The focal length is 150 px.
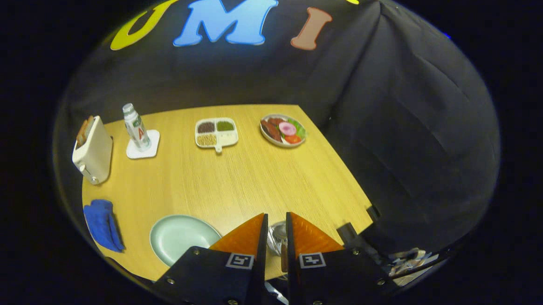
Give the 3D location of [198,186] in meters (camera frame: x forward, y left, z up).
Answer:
(0.392, 0.214, -0.111)

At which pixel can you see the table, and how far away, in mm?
[238, 178], 452 mm

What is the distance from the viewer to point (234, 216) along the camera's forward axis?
36.2 centimetres

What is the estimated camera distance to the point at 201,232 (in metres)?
0.28

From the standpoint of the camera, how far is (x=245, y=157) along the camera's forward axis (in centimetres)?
52.1

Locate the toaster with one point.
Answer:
(93, 152)

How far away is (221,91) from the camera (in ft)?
2.00

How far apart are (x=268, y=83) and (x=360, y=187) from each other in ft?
2.29

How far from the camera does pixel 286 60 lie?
552mm

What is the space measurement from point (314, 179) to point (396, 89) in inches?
26.85

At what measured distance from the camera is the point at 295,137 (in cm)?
63.9

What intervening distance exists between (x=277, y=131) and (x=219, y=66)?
407 mm

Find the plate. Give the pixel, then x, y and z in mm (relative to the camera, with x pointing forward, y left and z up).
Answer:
[178,236], at (255, 235, -237)

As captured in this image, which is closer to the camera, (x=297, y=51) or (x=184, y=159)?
(x=184, y=159)

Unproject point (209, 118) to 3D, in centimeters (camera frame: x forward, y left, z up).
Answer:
(62.0, 28.0, 17.7)

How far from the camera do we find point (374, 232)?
31.92 inches

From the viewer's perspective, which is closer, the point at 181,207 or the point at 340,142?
the point at 181,207

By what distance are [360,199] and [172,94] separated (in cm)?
94.2

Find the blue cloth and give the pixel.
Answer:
(101, 225)

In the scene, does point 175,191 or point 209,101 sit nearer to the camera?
point 175,191

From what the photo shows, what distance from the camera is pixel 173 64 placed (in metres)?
0.38

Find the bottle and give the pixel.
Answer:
(135, 126)
